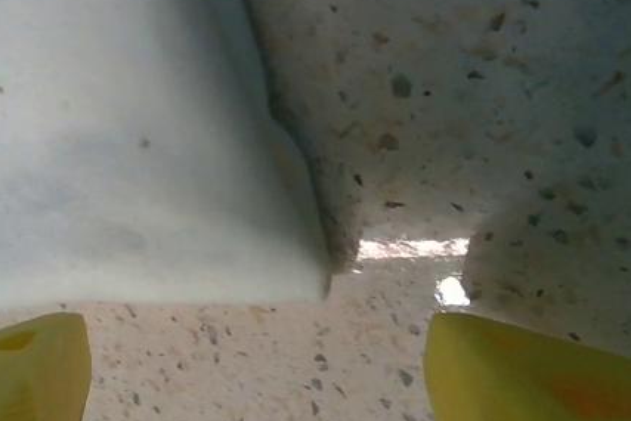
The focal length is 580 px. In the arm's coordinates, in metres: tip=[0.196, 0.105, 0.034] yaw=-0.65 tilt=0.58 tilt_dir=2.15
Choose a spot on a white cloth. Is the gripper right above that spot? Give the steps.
White cloth: at (19, 115)
Spot straight below the gripper: (318, 275)
Gap right in the image: about -0.086 m
Gap up in the image: about 0.021 m
Image right, in the arm's axes = (cos(yaw), sin(yaw)) = (cos(-0.65), sin(-0.65)) = (0.796, -0.605)
Image up, in the arm's axes = (-sin(yaw), cos(yaw)) = (0.605, 0.796)
Move = gap right * image right + gap up * image up = -0.086 * (0.796, -0.605) + 0.021 * (0.605, 0.796) = (-0.056, 0.069) m
Target = tip + move = (0.196, 0.105) + (-0.056, 0.069) = (0.140, 0.174) m
Length of the move = sqrt((-0.056)^2 + 0.069^2) = 0.089 m
Lined up (within 0.02 m)? 0.089 >= 0.02, so no
